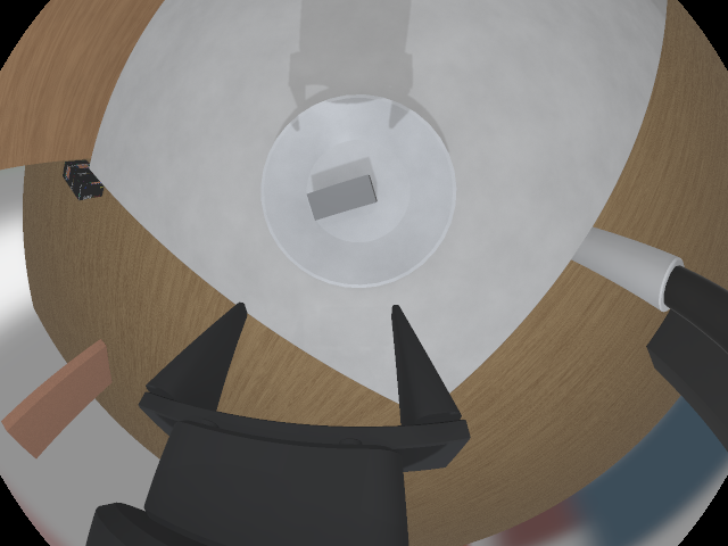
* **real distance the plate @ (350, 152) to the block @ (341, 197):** 1.7 inches.
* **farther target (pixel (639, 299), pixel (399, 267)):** Pixel (639, 299).
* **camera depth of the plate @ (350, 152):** 8.2 inches.
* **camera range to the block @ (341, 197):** 7.9 inches.
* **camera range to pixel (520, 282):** 9.2 inches.
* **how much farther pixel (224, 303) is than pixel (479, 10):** 39.7 inches.
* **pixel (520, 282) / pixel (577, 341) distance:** 53.6 inches.
